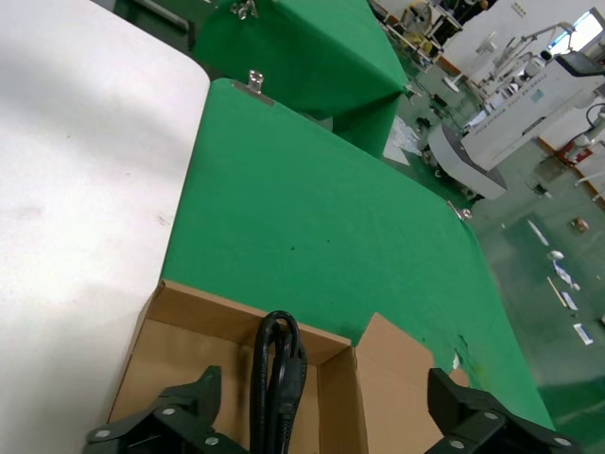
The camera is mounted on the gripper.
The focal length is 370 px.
the box floor @ (181, 351) depth estimate: 29.1 cm
the surface at (328, 81) camera depth: 109.8 cm
the surface at (509, 200) depth (from camera): 380.3 cm
point-to-point distance the surface at (328, 81)–the box floor @ (181, 351): 98.3 cm
the surface at (509, 37) depth value: 559.8 cm
